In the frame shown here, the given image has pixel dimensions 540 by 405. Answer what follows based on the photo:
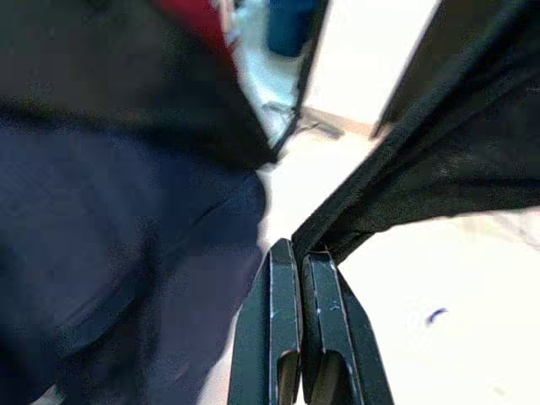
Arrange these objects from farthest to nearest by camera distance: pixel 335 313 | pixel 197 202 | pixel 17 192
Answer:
1. pixel 197 202
2. pixel 17 192
3. pixel 335 313

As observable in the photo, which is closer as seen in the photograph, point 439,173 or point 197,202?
point 439,173

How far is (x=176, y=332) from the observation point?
0.805 ft

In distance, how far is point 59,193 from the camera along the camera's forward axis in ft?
0.578

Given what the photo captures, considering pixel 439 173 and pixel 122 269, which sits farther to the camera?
pixel 122 269

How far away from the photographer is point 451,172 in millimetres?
98

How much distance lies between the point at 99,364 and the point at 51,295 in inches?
2.43

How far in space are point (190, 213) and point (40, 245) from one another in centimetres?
8.4

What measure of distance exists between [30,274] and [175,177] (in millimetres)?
93

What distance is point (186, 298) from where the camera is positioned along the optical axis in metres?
0.239

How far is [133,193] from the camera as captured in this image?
0.198 meters

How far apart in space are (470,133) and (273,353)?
76 mm

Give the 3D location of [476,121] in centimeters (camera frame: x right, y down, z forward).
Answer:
(5.4, -2.1, 9.1)

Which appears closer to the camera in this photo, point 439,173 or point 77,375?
point 439,173

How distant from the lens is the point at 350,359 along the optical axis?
6.5cm

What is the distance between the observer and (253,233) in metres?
0.288

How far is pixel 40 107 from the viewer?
17.2 centimetres

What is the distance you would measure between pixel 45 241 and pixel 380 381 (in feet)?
0.579

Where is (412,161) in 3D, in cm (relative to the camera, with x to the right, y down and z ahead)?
(3.8, -1.1, 9.5)

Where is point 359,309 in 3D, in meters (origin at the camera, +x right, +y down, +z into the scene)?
(0.019, 0.024, 0.076)

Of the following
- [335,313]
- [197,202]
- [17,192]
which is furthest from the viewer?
[197,202]

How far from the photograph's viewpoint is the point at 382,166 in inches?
3.55

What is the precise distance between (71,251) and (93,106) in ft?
0.257
